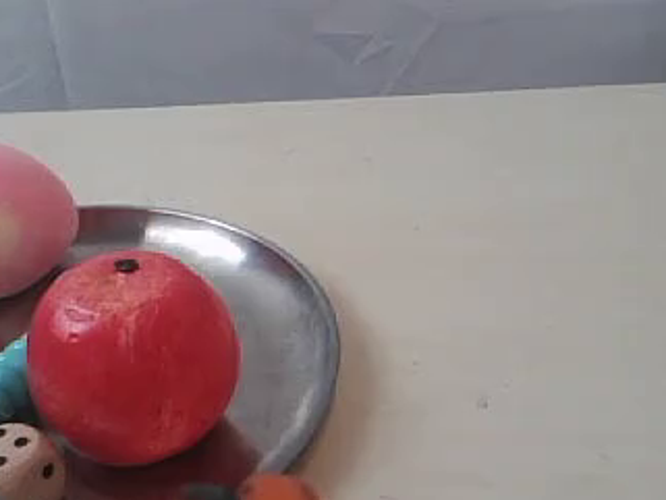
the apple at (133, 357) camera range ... 13.7 in.
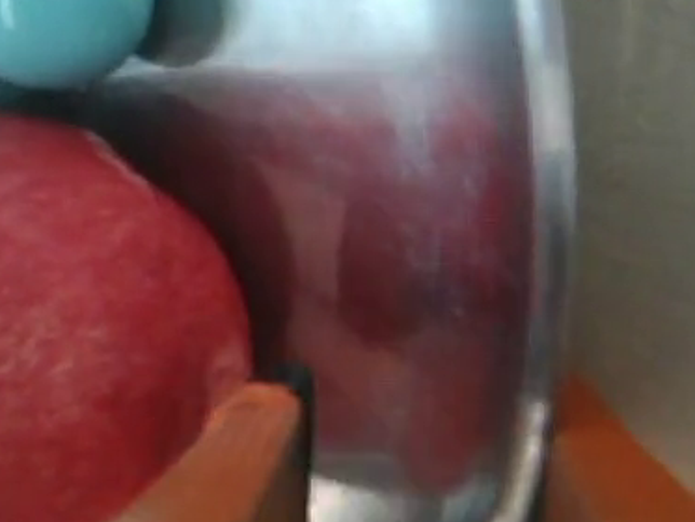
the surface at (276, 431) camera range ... 3.6 in.
